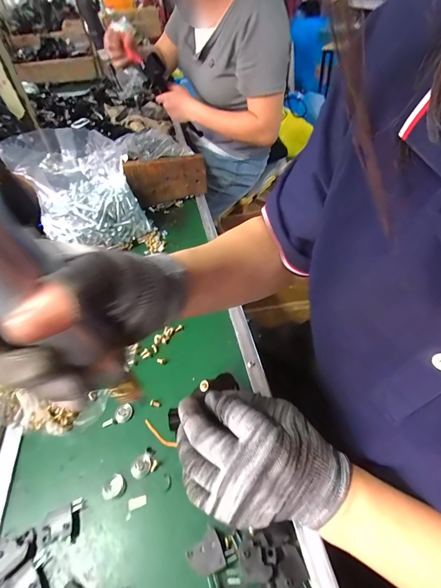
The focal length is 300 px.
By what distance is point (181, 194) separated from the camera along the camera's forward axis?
0.592 m

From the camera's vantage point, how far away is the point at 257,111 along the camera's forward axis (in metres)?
0.774

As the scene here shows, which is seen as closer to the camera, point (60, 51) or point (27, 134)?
point (27, 134)

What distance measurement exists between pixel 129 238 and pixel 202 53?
0.582 meters

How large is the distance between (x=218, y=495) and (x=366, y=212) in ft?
0.718

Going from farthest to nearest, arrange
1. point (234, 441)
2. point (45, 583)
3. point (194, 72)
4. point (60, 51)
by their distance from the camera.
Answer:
point (60, 51), point (194, 72), point (45, 583), point (234, 441)

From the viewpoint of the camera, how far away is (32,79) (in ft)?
3.966

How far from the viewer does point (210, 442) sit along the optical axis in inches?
8.19

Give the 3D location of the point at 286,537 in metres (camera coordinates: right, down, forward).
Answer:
(0.053, 0.193, 0.238)

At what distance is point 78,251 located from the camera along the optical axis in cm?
16.8

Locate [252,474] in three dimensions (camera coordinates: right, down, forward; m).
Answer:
(0.021, 0.118, 0.196)

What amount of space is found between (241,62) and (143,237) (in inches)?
20.39

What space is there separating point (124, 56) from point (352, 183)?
0.817m

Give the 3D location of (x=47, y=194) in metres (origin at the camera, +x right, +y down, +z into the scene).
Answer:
(-0.257, -0.148, 0.446)

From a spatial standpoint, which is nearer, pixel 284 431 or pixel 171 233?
pixel 284 431

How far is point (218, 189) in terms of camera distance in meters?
0.962

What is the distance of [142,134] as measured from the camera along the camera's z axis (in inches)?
30.04

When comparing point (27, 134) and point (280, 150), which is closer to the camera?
point (27, 134)

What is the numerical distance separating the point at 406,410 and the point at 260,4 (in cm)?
81.7

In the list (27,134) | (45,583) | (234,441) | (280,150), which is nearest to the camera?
(234,441)

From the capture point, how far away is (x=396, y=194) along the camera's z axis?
7.21 inches

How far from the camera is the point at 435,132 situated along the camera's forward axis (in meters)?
0.157

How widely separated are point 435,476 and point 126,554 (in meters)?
0.241
